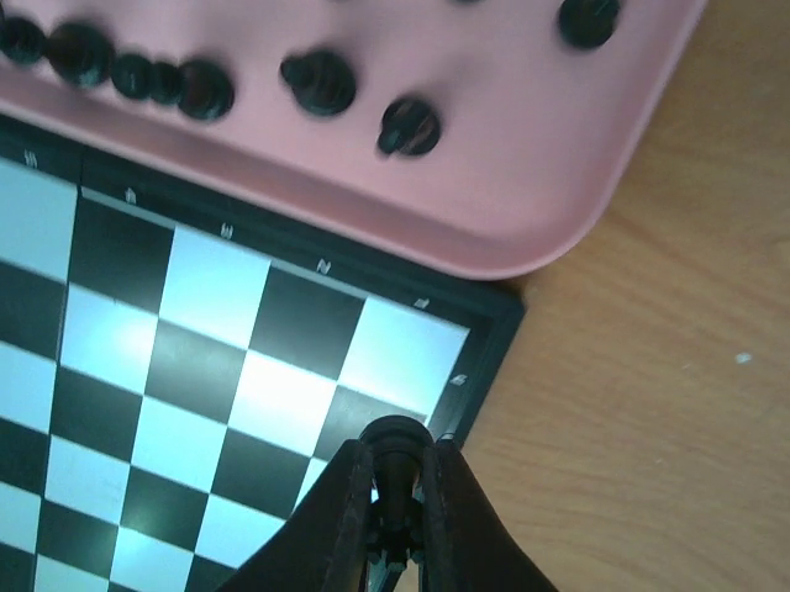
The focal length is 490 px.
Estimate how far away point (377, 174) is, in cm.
15.1
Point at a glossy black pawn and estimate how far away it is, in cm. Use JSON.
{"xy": [410, 122], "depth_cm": 12.0}
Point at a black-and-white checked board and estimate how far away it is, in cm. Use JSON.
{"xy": [188, 369], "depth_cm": 16.4}
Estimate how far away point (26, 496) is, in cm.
19.1
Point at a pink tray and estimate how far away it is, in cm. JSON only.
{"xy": [544, 117], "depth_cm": 14.1}
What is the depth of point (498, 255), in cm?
14.9
